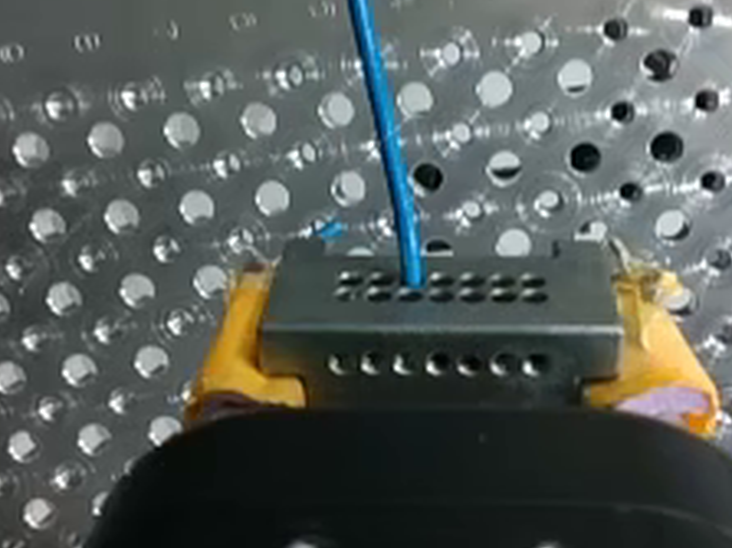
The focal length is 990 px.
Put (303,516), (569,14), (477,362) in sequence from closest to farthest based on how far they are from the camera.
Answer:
(303,516)
(477,362)
(569,14)

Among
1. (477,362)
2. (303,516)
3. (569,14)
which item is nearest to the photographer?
(303,516)

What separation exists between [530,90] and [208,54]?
0.08 m

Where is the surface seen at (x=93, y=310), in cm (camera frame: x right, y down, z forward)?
(-7.3, 1.0, 27.2)

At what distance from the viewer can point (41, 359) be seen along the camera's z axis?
27.7cm

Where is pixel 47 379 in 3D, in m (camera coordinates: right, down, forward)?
(-0.086, 0.029, 0.278)

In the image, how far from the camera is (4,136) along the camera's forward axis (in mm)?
265

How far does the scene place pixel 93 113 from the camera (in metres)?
0.26

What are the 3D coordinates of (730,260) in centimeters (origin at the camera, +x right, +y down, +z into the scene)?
(9.3, -0.3, 24.7)

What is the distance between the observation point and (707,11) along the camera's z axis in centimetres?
23.3

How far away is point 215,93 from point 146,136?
0.84 inches

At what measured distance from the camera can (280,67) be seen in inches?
9.86

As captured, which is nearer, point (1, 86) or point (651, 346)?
point (651, 346)

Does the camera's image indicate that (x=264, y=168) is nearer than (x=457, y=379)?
No

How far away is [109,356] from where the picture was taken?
0.27m

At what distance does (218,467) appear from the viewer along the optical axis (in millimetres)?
84

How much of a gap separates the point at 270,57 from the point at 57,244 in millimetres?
76

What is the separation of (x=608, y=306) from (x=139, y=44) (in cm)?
17.4

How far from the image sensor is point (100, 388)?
277 millimetres

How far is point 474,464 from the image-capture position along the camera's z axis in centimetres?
8.3

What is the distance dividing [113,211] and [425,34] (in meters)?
0.09

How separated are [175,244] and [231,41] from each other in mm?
55

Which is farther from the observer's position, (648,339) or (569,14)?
(569,14)
